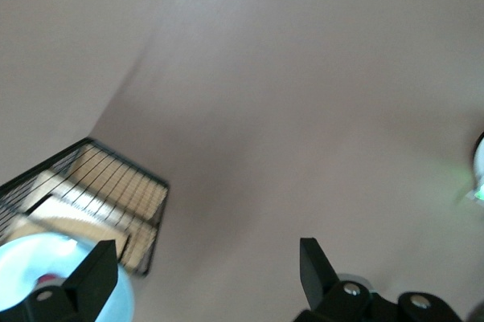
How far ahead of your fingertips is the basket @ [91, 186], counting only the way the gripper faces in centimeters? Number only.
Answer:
21.5
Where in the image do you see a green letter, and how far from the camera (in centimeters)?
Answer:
No green letter in this image.
